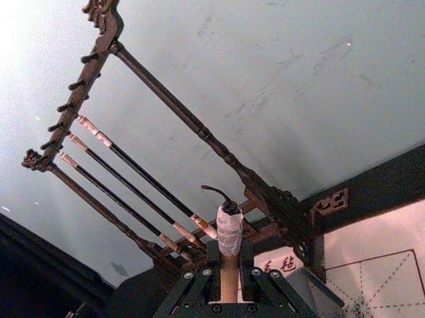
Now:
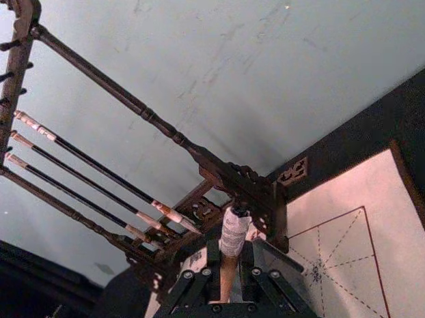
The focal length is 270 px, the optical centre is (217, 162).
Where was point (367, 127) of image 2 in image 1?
[417, 167]
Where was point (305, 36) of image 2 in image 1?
[362, 72]
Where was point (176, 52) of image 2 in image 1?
[231, 74]
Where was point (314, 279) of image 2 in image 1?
[356, 317]
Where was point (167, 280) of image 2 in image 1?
hidden
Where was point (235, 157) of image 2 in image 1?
[272, 179]
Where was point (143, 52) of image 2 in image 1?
[199, 71]
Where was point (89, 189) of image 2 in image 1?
[121, 191]
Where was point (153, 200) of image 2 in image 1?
[193, 213]
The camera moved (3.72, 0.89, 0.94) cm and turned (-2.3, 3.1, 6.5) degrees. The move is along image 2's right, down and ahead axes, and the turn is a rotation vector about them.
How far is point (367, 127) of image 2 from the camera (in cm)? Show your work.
Match in image 1: (417, 167)
Lens distortion: small
With the camera's turn undone = (417, 167) rotated by (2.3, -3.1, -6.5) degrees = (394, 135)
Parallax in x = 394 - 367 = 27 px
Pixels from centre = 394 - 217 = 177 px
Depth = (focal length × move right - pixels from centre × move ahead) / parallax = (270 × 3.72 - 177 × 0.94) / 27 = (1004.4 - 166.38) / 27 = 838.02 / 27 = 31.0 cm
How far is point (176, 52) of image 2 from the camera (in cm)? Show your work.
Match in image 1: (231, 74)
Lens distortion: small
With the camera's turn undone = (231, 74) rotated by (2.3, -3.1, -6.5) degrees = (206, 62)
Parallax in x = 206 - 176 = 30 px
Pixels from centre = 206 - 217 = -11 px
Depth = (focal length × move right - pixels from centre × move ahead) / parallax = (270 × 3.72 - (-11) × 0.94) / 30 = (1004.4 - (-10.34)) / 30 = 1014.74 / 30 = 33.8 cm
